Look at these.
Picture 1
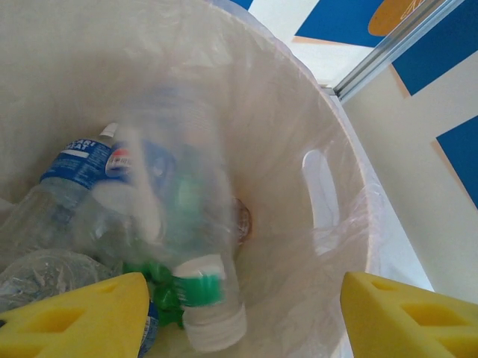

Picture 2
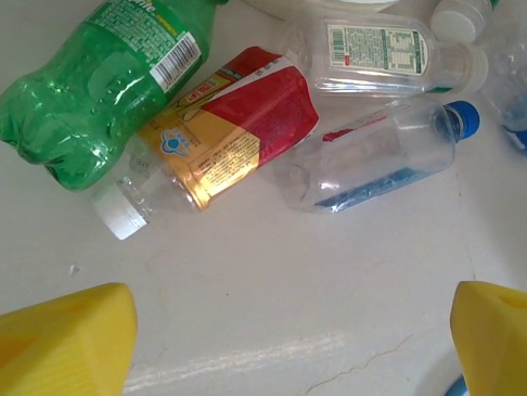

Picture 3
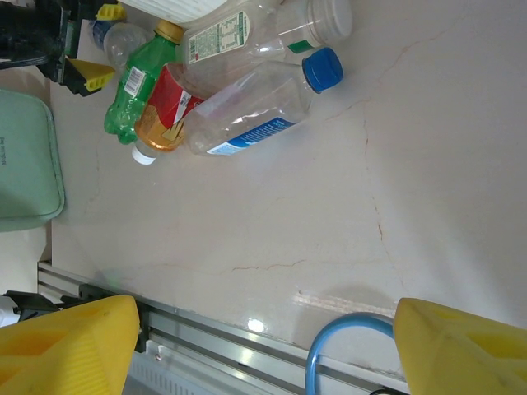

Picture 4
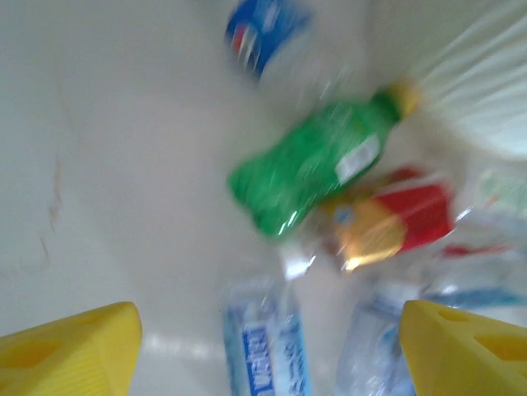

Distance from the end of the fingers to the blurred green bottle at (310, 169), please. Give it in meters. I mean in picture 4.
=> 0.141 meters
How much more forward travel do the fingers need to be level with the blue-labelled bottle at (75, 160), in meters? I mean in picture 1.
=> 0.154 meters
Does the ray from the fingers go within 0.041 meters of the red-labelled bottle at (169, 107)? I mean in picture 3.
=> no
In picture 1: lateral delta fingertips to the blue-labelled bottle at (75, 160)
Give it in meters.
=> left by 0.139 meters
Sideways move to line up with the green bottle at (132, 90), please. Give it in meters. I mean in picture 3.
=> left by 0.158 meters
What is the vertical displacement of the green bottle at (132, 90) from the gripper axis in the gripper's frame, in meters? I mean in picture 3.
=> up by 0.014 meters
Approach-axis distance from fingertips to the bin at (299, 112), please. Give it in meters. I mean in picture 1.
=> 0.173 meters
